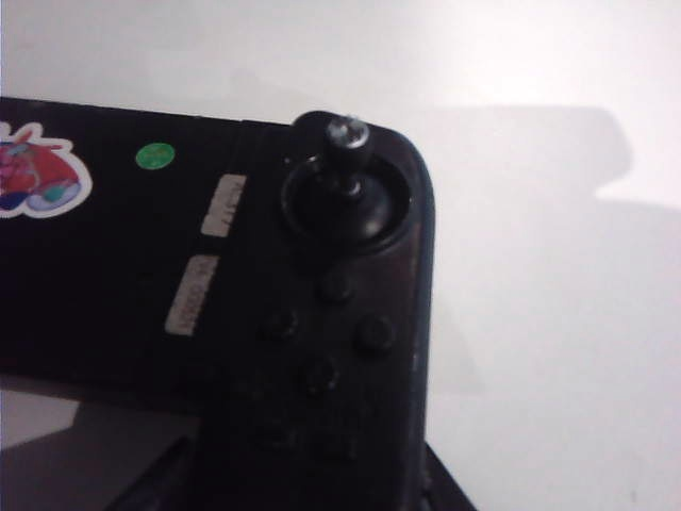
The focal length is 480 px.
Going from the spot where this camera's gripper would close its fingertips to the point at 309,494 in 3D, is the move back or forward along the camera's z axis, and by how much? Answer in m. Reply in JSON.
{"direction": "back", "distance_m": 0.018}

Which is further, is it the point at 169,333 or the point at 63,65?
the point at 63,65

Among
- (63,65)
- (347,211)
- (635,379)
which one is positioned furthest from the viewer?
(63,65)

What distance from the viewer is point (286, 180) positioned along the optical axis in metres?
0.106

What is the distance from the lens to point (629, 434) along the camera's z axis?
0.376 feet

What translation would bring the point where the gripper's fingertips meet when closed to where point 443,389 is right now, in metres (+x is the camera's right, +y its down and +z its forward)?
(0.033, -0.003, 0.025)

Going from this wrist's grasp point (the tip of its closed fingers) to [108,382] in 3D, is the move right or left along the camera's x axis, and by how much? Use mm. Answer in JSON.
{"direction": "left", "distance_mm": 39}

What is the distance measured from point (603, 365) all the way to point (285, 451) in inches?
3.36

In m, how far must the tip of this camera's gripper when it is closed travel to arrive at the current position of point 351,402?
0.020

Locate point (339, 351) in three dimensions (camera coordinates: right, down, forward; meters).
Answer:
(-0.001, 0.018, 0.088)

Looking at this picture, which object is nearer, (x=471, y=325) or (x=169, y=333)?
(x=169, y=333)

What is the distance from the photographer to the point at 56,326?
104 mm

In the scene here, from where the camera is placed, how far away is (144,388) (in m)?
0.097

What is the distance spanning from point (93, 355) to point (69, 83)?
11.7 cm

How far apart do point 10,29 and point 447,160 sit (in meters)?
0.176

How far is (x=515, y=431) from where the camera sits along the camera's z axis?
0.379 ft

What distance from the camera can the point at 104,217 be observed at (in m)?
0.116

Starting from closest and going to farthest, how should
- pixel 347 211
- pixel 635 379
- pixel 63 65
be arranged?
1. pixel 347 211
2. pixel 635 379
3. pixel 63 65

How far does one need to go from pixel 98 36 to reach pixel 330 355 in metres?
0.165

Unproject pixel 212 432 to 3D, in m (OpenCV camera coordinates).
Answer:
(-0.023, 0.030, 0.083)

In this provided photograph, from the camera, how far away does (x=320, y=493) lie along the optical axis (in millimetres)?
77

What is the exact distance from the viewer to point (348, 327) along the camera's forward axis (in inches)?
3.55

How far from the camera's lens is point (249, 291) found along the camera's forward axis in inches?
3.76

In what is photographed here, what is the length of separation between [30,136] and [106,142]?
1.9 centimetres

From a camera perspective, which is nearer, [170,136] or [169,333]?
[169,333]

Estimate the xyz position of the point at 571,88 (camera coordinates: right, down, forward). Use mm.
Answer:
(76, -56, 164)
